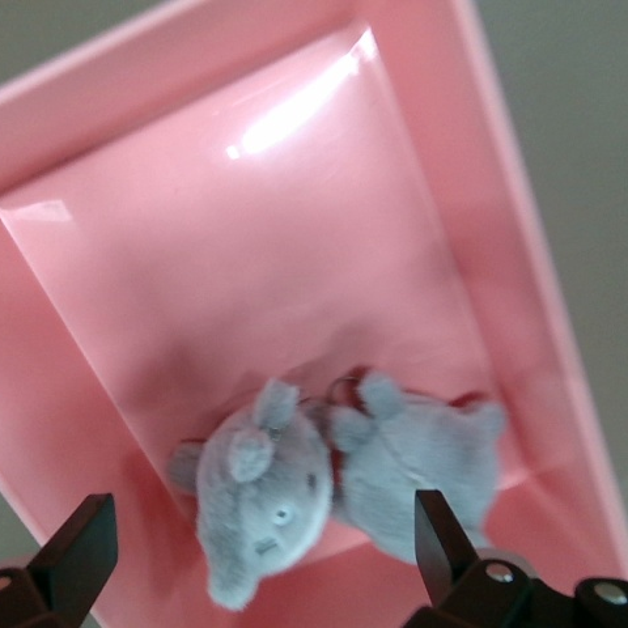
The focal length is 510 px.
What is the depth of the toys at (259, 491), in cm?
25.8
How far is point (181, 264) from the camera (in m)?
0.285
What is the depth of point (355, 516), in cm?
28.2
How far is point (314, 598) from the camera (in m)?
0.324
